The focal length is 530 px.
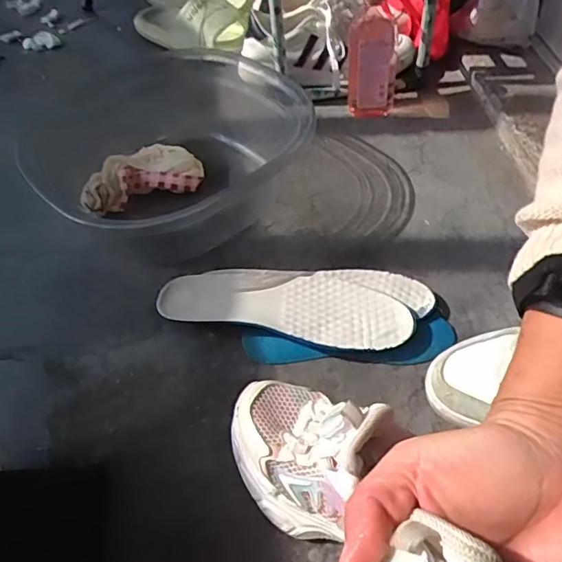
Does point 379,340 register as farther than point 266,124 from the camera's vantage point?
No

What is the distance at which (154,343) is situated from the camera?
0.521m

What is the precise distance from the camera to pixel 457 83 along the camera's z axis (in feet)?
2.503

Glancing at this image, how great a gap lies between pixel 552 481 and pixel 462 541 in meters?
0.044

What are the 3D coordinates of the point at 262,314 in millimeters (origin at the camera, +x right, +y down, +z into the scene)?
(-18, 31, 496)

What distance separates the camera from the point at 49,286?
22.41 inches

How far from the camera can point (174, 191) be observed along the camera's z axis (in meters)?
0.634

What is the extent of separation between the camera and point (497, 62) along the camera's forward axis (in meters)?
0.741

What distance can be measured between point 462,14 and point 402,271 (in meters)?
0.444

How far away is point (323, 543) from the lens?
0.391 m

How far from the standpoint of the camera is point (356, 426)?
1.126 ft

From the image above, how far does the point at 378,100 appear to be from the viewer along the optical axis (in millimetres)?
706

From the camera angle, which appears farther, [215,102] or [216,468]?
[215,102]

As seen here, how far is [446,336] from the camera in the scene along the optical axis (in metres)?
0.492

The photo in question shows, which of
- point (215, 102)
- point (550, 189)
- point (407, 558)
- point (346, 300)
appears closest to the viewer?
point (407, 558)

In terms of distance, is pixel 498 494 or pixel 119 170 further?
pixel 119 170

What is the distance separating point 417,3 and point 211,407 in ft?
2.070

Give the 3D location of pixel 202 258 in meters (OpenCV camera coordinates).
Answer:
(-0.083, -0.023, 0.559)

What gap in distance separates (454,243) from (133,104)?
1.551 ft

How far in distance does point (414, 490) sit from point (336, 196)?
0.447m

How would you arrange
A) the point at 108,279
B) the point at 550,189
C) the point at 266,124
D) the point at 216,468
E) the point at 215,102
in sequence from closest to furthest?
1. the point at 550,189
2. the point at 216,468
3. the point at 108,279
4. the point at 266,124
5. the point at 215,102

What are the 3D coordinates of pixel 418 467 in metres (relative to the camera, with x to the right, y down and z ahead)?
(0.056, 0.076, 0.218)

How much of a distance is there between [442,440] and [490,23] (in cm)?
68.2
